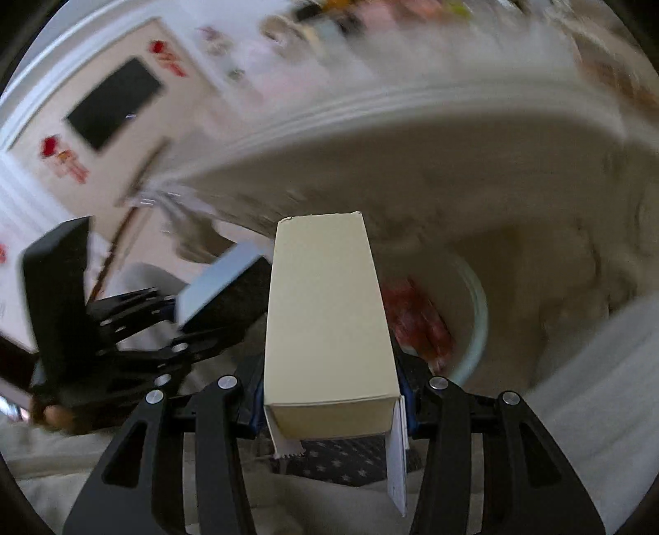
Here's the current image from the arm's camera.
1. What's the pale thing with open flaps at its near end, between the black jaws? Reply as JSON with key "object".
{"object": "cardboard box"}
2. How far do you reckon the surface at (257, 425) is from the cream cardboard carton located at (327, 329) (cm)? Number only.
4
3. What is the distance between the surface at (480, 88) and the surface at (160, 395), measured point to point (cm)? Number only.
19
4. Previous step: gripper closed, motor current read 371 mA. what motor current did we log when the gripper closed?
The logged motor current was 371 mA.
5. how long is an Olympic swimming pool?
An Olympic swimming pool is 50 metres long.
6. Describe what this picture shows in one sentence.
A black gripper holds a cream cardboard box in a tilted indoor scene, with a second black gripper at left, a container with something red in it behind, and red decorations on the far wall.
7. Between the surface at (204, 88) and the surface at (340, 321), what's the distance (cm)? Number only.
397
